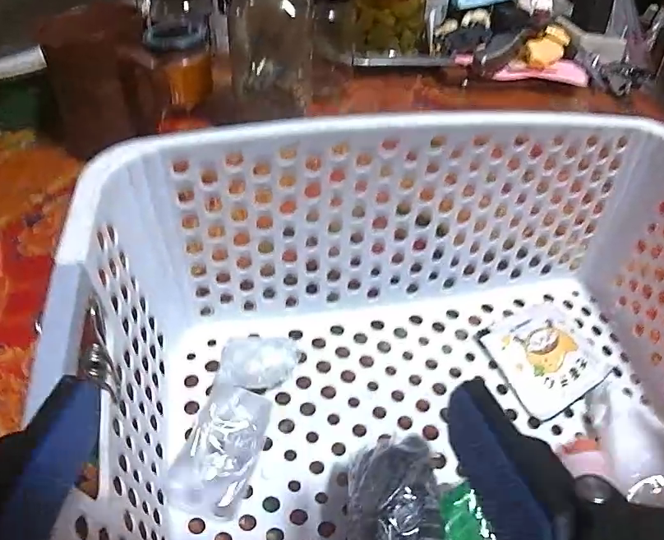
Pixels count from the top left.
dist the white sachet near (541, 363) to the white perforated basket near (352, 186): 14.3 cm
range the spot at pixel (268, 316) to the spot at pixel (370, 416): 7.9 cm
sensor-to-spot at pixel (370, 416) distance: 24.1 cm
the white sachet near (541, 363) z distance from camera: 26.1 cm
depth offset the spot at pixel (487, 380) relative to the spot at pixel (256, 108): -13.1 cm
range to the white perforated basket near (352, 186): 23.4 cm
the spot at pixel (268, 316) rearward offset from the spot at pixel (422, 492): 9.6 cm
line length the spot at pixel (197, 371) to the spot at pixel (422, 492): 13.1 cm
